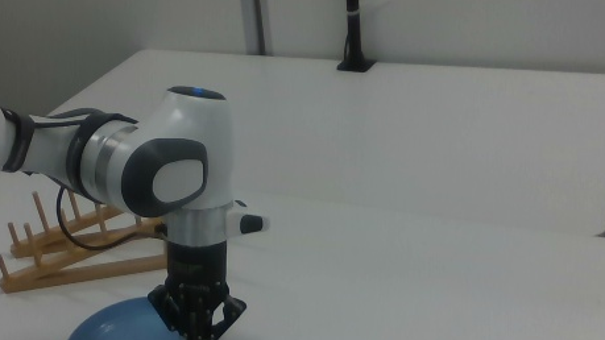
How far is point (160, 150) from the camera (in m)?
0.836
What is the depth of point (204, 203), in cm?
92.1
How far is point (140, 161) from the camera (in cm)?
82.8
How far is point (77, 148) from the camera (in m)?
0.876
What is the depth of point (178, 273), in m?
0.965
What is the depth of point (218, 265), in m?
0.968
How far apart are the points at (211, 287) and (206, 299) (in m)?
0.018
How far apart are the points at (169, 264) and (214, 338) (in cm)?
11.4
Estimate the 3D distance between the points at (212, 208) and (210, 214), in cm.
0.7
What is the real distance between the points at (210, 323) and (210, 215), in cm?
17.0
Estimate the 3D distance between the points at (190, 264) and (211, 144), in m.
0.151
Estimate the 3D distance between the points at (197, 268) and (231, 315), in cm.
7.9
